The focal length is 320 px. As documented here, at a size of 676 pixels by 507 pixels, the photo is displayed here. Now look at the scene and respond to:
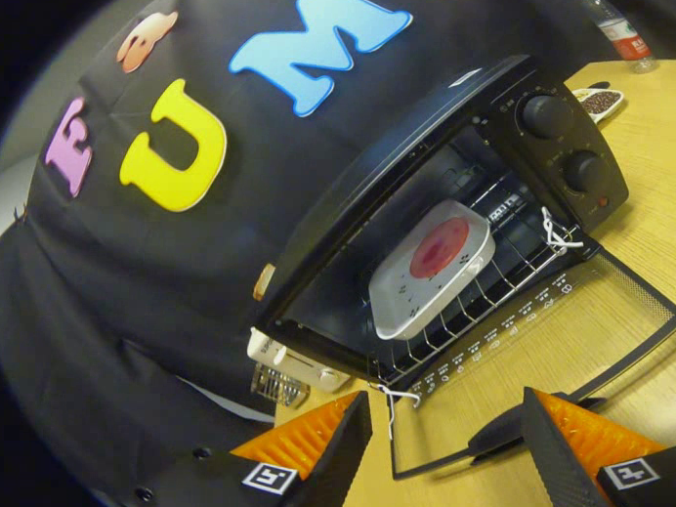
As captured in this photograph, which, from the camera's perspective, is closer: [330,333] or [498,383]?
[498,383]

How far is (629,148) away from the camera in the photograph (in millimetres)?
234

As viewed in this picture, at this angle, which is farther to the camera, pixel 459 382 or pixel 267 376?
pixel 267 376

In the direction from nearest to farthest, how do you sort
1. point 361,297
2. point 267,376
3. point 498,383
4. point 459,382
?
1. point 498,383
2. point 459,382
3. point 361,297
4. point 267,376

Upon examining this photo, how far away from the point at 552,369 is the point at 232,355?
0.90 metres

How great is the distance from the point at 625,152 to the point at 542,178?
0.607 ft

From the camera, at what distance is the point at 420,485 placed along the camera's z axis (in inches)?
8.50

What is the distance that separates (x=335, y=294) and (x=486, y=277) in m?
0.17

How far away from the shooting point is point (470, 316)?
25.2 centimetres

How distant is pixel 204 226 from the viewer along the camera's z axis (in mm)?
759

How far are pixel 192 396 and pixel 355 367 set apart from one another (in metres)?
0.72

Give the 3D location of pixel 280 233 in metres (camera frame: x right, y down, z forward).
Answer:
(-0.137, -0.052, 0.749)

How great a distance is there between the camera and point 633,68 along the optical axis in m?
0.27

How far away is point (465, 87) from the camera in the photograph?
7.68 inches

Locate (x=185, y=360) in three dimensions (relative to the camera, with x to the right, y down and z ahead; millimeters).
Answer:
(-533, 367, 909)

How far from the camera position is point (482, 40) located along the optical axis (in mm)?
507

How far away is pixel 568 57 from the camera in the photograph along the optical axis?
18.69 inches

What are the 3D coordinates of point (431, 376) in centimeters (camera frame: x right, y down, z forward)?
(9.0, 14.8, 30.2)

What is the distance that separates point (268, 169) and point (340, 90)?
0.811ft

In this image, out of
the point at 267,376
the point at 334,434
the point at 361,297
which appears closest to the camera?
the point at 334,434

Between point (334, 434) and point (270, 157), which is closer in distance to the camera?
point (334, 434)

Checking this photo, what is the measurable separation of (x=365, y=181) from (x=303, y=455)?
18.7cm

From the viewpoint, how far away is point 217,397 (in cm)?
89.4
